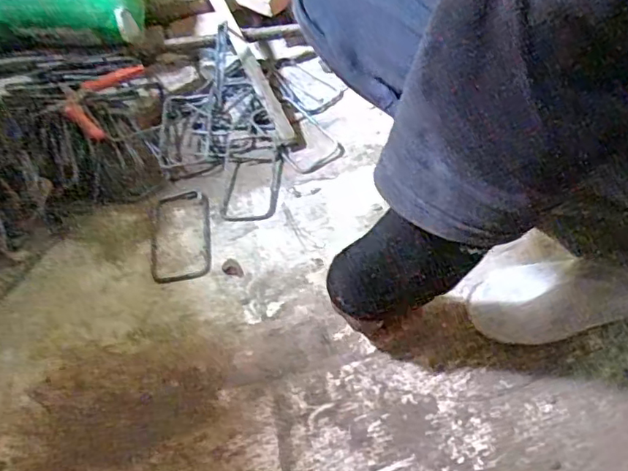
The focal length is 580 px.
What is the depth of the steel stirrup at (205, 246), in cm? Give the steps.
Opposite edges: (178, 193), (181, 281)
Actual size across the view: about 11.9 cm
Size in pixels = sqrt((181 - 178)^2 + (281 - 193)^2) = 88 px
Depth = focal length * actual size / size in pixels = 580 * 11.9 / 88 = 78.4 cm
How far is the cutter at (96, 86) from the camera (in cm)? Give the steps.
Opposite edges: (139, 64), (96, 141)
Actual size across the view: about 12.9 cm
Size in pixels = sqrt((139 - 96)^2 + (141 - 64)^2) = 88 px
Depth = focal length * actual size / size in pixels = 580 * 12.9 / 88 = 85.0 cm
